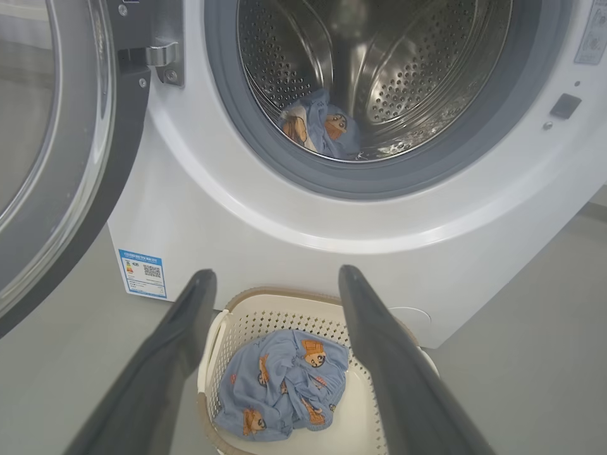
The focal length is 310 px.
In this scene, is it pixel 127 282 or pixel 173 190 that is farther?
pixel 127 282

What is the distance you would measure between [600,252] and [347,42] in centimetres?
112.6

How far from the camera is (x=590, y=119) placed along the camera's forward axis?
0.31 m

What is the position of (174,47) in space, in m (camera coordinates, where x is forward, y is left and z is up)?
(0.276, 0.120, 0.169)

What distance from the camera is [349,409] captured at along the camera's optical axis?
0.49 metres

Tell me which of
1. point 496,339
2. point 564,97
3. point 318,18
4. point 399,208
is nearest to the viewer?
point 564,97

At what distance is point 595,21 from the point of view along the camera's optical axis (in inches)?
10.26

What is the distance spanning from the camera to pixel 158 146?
334 mm

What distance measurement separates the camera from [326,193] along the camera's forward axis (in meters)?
0.39

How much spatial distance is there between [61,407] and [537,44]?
69.0 centimetres

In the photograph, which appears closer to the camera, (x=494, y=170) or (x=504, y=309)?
(x=494, y=170)

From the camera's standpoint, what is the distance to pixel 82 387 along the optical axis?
0.42 metres

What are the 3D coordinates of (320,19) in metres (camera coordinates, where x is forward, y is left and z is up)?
(0.529, -0.031, 0.365)

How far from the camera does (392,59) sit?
1.865ft

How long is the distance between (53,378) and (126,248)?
0.696 ft

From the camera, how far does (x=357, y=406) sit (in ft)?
1.62

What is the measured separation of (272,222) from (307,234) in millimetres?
52

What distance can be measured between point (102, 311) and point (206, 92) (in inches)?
16.58

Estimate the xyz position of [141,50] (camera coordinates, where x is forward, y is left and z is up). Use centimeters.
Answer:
(24.6, 13.7, 15.0)

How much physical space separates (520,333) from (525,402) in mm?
168

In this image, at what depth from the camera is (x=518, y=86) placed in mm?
301

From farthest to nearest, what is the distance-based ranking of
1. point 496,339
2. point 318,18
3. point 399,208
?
point 496,339
point 318,18
point 399,208

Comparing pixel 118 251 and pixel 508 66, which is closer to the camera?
pixel 508 66
